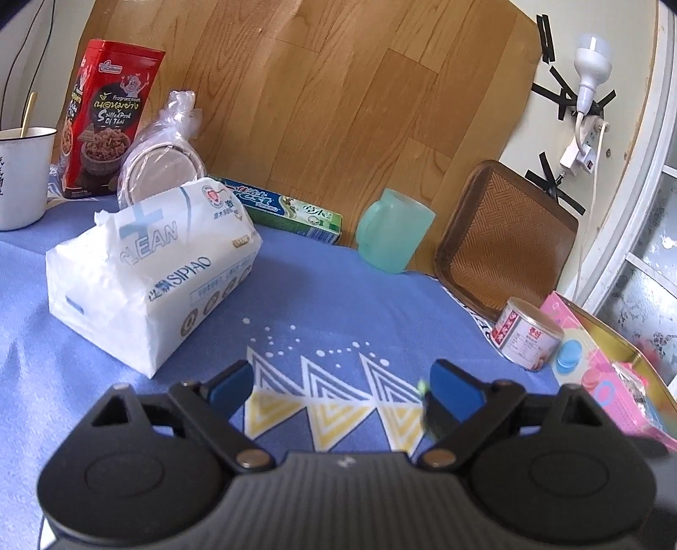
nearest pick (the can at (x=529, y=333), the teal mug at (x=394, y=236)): the can
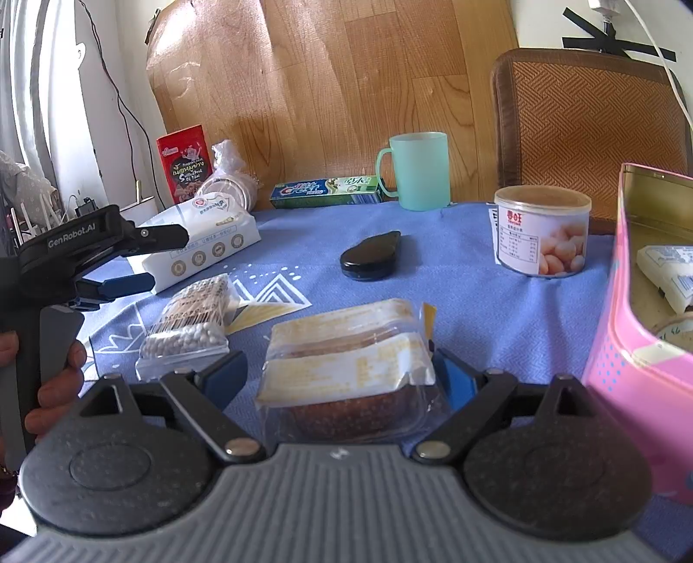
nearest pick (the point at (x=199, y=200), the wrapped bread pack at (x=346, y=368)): the wrapped bread pack at (x=346, y=368)
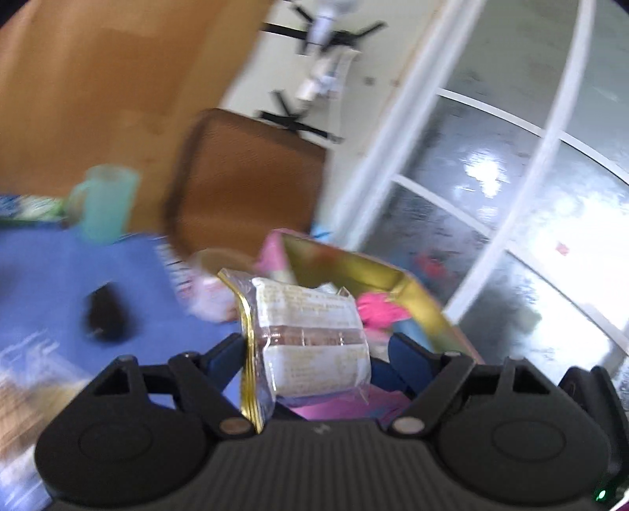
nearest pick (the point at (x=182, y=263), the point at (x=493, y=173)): the point at (x=182, y=263)
